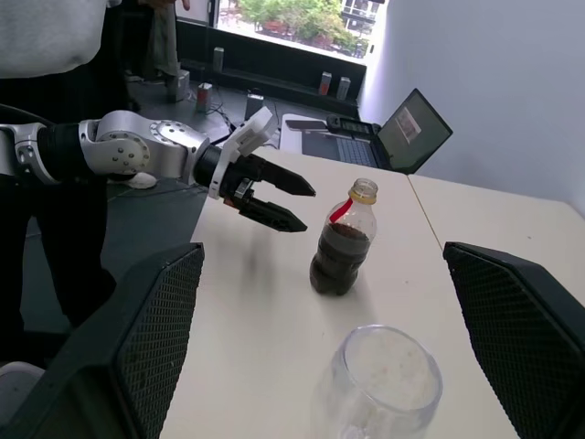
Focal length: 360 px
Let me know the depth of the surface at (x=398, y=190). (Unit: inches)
Around 27 in.
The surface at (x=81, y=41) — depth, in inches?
Around 20 in.
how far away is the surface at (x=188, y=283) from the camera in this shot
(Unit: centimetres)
Around 9 cm.
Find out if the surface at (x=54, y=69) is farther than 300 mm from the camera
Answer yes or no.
Yes.
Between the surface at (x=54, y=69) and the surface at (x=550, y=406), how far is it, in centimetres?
Around 64 cm.
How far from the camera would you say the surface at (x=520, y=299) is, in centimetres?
Around 7 cm.
